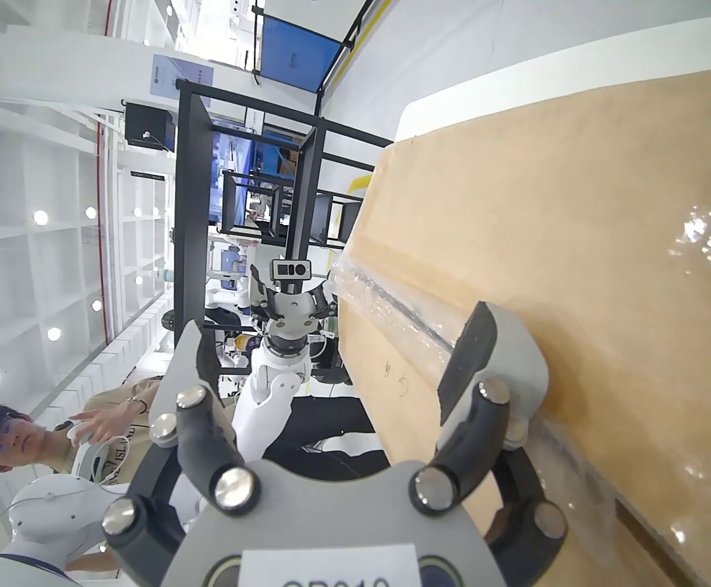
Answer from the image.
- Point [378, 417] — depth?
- 0.226 m
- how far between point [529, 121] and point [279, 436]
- 0.958 m
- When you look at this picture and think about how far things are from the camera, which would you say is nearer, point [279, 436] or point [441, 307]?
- point [441, 307]
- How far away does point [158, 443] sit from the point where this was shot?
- 0.069 m
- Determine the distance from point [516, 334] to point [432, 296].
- 0.082 m
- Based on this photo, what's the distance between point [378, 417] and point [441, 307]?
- 0.125 m
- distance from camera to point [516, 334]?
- 0.082 m
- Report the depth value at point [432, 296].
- 0.163 m
